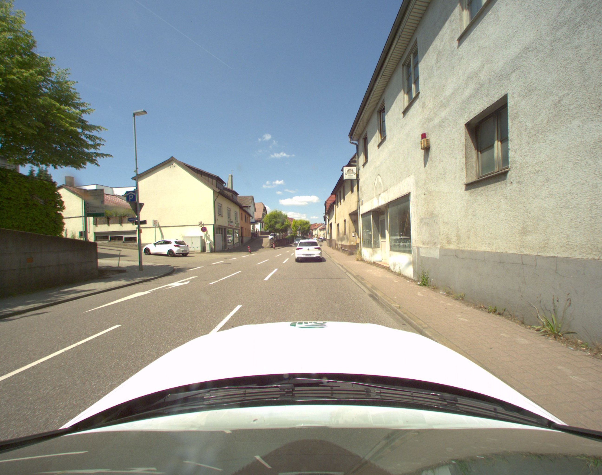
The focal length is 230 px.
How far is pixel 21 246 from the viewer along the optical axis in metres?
6.99

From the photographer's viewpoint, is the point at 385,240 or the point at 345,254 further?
the point at 345,254

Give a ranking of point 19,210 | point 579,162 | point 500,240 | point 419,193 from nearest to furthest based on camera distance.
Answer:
point 579,162 → point 500,240 → point 419,193 → point 19,210

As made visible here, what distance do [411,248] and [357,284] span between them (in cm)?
197

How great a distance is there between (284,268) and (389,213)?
18.1 feet

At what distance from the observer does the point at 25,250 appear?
23.2 ft

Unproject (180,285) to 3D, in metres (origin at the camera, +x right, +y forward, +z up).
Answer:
(-4.19, 7.57, -1.65)

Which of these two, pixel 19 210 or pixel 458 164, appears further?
pixel 19 210

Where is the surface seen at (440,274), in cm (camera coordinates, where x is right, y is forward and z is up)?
(320, 532, -90)

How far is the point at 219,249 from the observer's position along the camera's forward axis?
27.7 m

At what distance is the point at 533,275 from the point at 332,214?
2573 cm

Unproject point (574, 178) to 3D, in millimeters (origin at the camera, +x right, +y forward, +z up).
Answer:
(3177, 2654, 672)

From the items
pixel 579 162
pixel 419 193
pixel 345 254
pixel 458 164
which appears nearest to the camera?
pixel 579 162

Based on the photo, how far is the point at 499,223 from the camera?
3700 mm

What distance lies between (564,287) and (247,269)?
10421mm

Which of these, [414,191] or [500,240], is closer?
[500,240]

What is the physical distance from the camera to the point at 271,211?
44.3 meters

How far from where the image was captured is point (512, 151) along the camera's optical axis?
11.3 feet

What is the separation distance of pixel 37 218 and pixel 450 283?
14739 mm

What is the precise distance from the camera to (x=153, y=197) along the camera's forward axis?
25.5 meters

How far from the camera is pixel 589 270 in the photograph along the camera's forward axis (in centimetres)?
251

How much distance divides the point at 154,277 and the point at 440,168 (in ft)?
37.7

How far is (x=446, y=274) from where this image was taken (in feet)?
16.6
